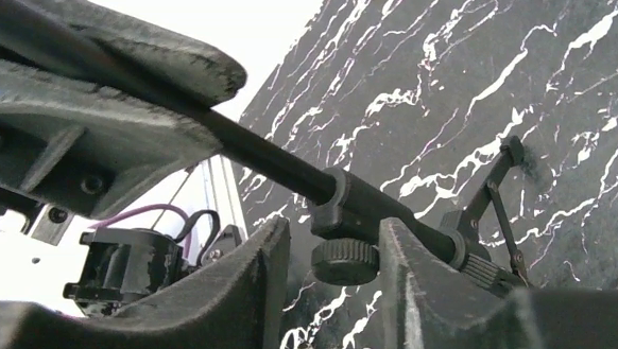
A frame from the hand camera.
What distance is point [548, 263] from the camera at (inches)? 9.6 inches.
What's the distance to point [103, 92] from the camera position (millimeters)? 107 millimeters.
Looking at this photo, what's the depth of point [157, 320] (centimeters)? 7.1 centimeters.
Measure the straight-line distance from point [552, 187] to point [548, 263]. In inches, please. 1.8 inches.
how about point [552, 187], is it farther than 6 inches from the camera Yes.
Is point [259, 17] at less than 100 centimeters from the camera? Yes.
